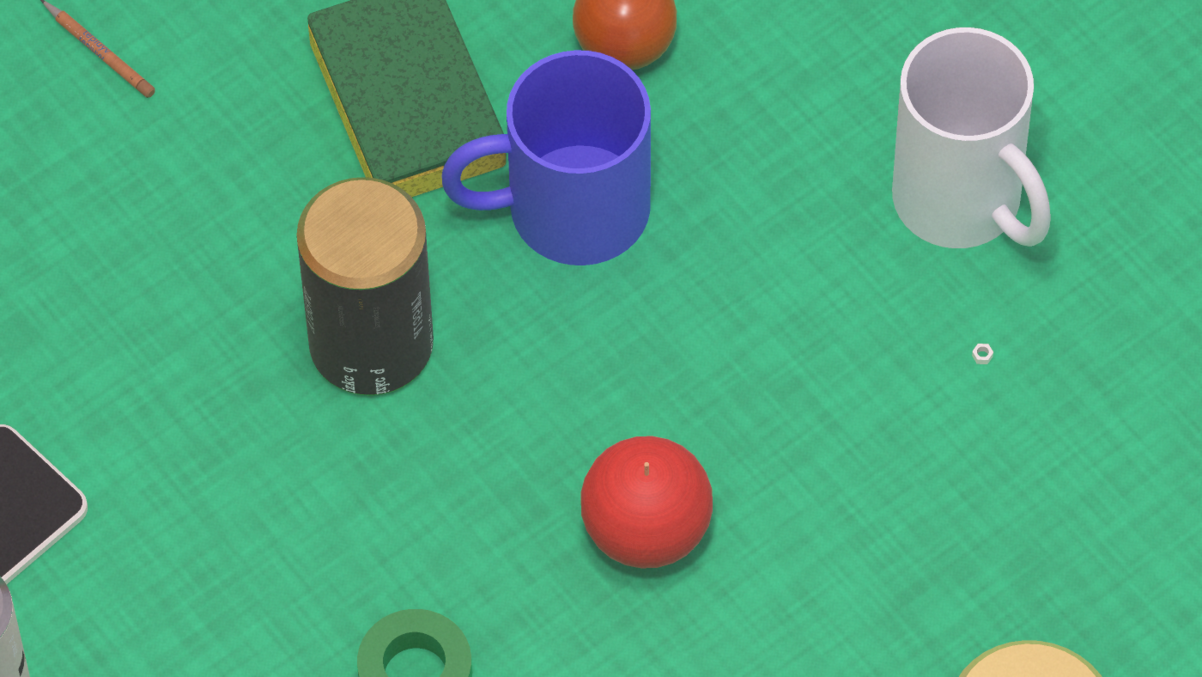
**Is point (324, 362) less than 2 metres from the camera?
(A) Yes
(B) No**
B

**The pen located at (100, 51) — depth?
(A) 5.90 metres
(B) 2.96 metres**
B

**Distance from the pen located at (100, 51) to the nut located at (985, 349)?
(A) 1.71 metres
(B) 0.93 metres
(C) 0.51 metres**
C

